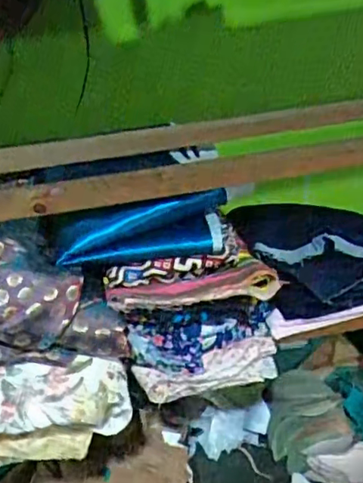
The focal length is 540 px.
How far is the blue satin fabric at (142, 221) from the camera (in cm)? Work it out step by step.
Edge pixels: (58, 246), (225, 188)
Real span ≈ 20.0 cm
Apparent span = √((225 - 58)² + (246 - 188)²) = 177 px
Distance = focal length · real span / apparent span = 540 · 20.0 / 177 = 61.0 cm
